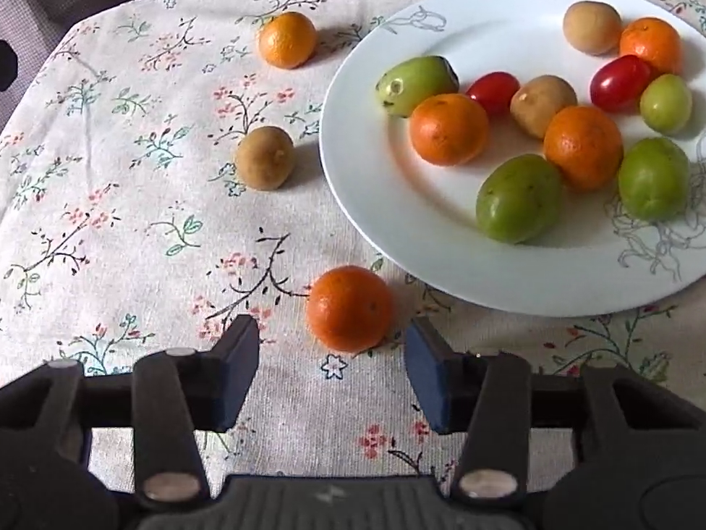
What does the brown fruit measure across? Round it. Answer in a sentence.
=> The width of the brown fruit is 3 cm.
Please determine how far apart the white plate at pixel (482, 34) and the brown fruit at pixel (265, 157) are. Round it. Answer in a sentence.
=> The distance of the white plate from the brown fruit is about 13 cm.
